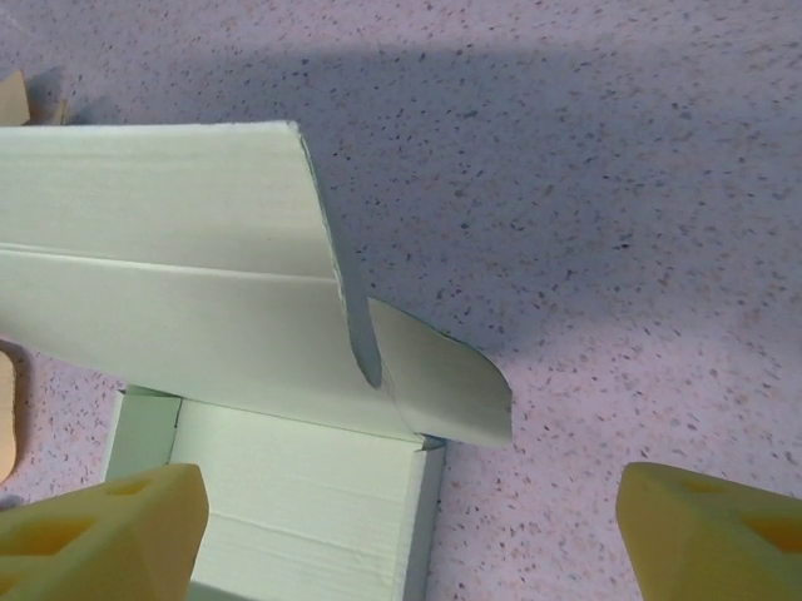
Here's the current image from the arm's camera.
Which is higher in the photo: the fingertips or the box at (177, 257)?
the box at (177, 257)
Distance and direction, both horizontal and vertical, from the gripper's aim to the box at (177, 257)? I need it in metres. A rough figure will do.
0.05 left / 0.03 up
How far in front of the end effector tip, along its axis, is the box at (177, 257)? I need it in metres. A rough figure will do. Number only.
0.04
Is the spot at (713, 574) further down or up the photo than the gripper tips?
down
